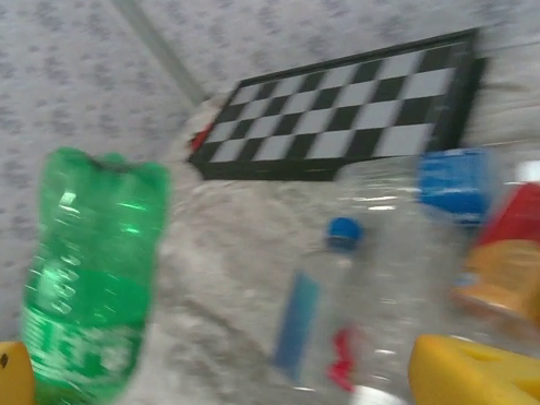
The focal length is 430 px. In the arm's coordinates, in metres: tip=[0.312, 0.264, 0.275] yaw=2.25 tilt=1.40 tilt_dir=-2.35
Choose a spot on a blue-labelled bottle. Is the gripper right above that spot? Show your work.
Blue-labelled bottle: pixel (455, 181)
Where the gripper would land: below the image
Gap right in the image ≈ 0.093 m
Gap up in the image ≈ 0.208 m
Image right, in the arm's axes = (cos(yaw), sin(yaw)) = (cos(2.25), sin(2.25)) = (-0.628, 0.778)
Image up, in the arm's axes = (-sin(yaw), cos(yaw)) = (-0.778, -0.628)
Move = gap right × image right + gap up × image up = 0.093 × (-0.628, 0.778) + 0.208 × (-0.778, -0.628) = (-0.220, -0.058) m
Target = tip + move = (0.312, 0.264) + (-0.220, -0.058) = (0.092, 0.206) m
Length of the move = √((-0.220)² + (-0.058)²) = 0.228 m
Lined up (within 0.02 m)? 0.228 ≥ 0.02, so no
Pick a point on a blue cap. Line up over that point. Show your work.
Blue cap: pixel (344, 229)
Where the gripper would land: below the image
Gap right in the image ≈ 0.000 m
Gap up in the image ≈ 0.230 m
Image right, in the arm's axes = (cos(yaw), sin(yaw)) = (cos(2.25), sin(2.25)) = (-0.628, 0.778)
Image up, in the arm's axes = (-sin(yaw), cos(yaw)) = (-0.778, -0.628)
Move = gap right × image right + gap up × image up = 0.000 × (-0.628, 0.778) + 0.230 × (-0.778, -0.628) = (-0.179, -0.144) m
Target = tip + move = (0.312, 0.264) + (-0.179, -0.144) = (0.133, 0.120) m
Length of the move = √((-0.179)² + (-0.144)²) = 0.230 m
Already lined up (within 0.02 m)? 0.230 ≥ 0.02, so no
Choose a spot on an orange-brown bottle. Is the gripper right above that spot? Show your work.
Orange-brown bottle: pixel (522, 257)
Where the gripper would land: below the image
Gap right in the image ≈ 0.097 m
Gap up in the image ≈ 0.130 m
Image right, in the arm's axes = (cos(yaw), sin(yaw)) = (cos(2.25), sin(2.25)) = (-0.628, 0.778)
Image up, in the arm's axes = (-sin(yaw), cos(yaw)) = (-0.778, -0.628)
Move = gap right × image right + gap up × image up = 0.097 × (-0.628, 0.778) + 0.130 × (-0.778, -0.628) = (-0.162, -0.006) m
Target = tip + move = (0.312, 0.264) + (-0.162, -0.006) = (0.150, 0.258) m
Length of the move = √((-0.162)² + (-0.006)²) = 0.162 m
Lined up (within 0.02 m)? 0.162 ≥ 0.02, so no
